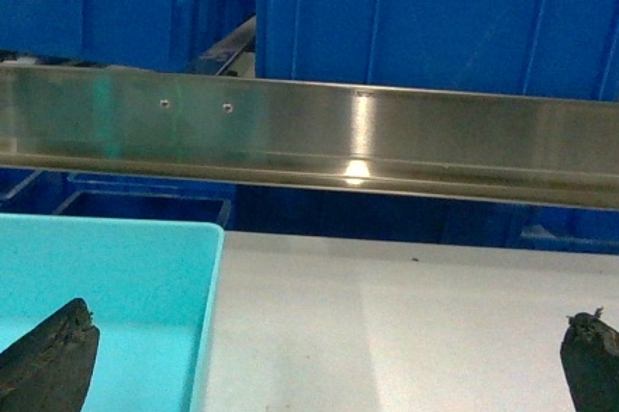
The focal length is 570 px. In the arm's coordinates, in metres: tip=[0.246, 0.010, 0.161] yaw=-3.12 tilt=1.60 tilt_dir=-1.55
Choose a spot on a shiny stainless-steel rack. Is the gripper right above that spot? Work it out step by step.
Shiny stainless-steel rack: at (484, 141)
Going straight down, the gripper lands: below the image
Gap right in the image ≈ 0.174 m
Gap up in the image ≈ 0.387 m
Image right, in the arm's axes = (cos(yaw), sin(yaw)) = (cos(-3.12), sin(-3.12)) = (-1.000, -0.022)
Image up, in the arm's axes = (-sin(yaw), cos(yaw)) = (0.022, -1.000)
Move = gap right · image right + gap up · image up = 0.174 · (-1.000, -0.022) + 0.387 · (0.022, -1.000) = (-0.165, -0.391) m
Target = tip + move = (0.246, 0.010) + (-0.165, -0.391) = (0.081, -0.381) m
Length of the move = √((-0.165)² + (-0.391)²) = 0.424 m
Lined up (within 0.02 m)? 0.424 ≥ 0.02, so no
